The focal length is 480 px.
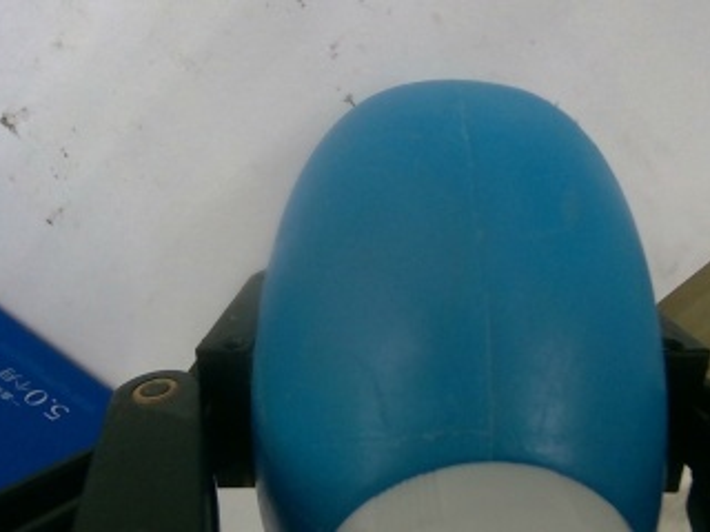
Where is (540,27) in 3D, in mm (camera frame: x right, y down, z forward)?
(74, -95, 188)

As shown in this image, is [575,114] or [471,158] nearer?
[471,158]

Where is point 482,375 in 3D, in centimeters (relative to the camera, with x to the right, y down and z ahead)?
(1.7, 1.4, 6.2)

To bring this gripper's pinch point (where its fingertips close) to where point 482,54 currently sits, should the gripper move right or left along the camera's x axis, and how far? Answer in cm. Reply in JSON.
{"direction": "right", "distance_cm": 3.6}

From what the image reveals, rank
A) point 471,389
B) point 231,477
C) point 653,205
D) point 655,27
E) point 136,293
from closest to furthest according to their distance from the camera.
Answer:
point 471,389 → point 231,477 → point 655,27 → point 653,205 → point 136,293

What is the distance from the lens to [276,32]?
19.3cm

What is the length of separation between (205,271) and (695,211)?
0.733 feet

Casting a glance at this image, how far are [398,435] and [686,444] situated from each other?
0.171 feet

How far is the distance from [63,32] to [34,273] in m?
0.107

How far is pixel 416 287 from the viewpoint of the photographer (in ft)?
0.221

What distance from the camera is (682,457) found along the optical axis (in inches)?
2.98

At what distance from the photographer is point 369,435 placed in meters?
0.061

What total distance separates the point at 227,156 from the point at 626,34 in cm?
17.1

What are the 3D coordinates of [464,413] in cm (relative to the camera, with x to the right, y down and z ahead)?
(1.4, 1.9, 6.0)

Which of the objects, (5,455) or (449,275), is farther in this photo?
(5,455)

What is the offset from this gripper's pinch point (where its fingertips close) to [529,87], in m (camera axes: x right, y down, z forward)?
(0.056, -0.082, 0.082)

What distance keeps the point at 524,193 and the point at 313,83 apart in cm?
14.7

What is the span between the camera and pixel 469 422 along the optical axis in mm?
60

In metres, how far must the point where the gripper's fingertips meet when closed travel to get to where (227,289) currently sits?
0.137

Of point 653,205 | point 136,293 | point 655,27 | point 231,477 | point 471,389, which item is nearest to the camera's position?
point 471,389

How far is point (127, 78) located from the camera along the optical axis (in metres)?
0.201

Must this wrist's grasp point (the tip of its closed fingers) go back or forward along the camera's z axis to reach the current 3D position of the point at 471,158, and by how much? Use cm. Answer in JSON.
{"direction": "back", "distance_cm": 3.7}

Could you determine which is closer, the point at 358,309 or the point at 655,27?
the point at 358,309

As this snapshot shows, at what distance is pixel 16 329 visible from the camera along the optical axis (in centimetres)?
23.3

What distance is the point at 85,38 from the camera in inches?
7.76

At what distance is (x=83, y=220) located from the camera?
22.1 centimetres

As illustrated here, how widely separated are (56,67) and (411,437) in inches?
8.50
